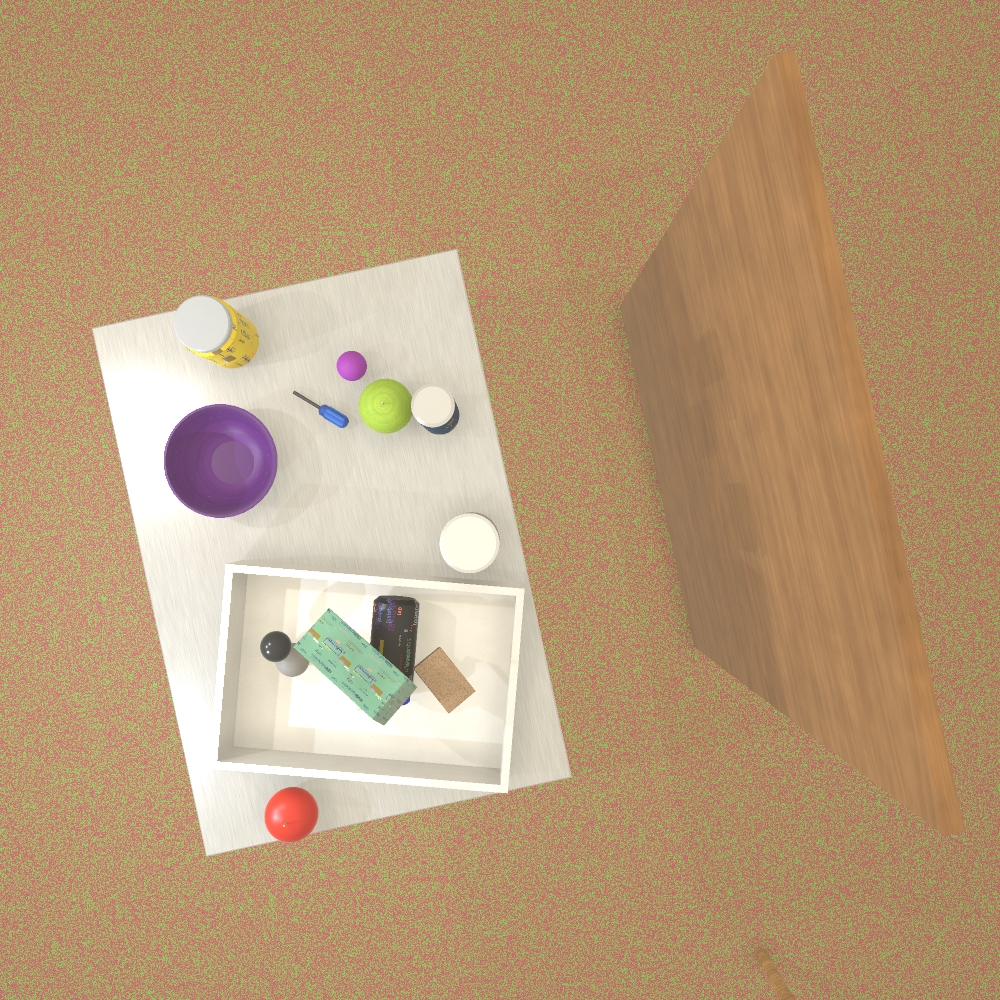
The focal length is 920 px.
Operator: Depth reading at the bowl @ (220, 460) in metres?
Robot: 1.24 meters
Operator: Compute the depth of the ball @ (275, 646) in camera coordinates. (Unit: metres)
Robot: 1.17 meters
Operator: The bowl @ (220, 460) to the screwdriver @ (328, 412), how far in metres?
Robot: 0.16 meters
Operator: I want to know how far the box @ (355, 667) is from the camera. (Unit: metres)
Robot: 1.10 meters
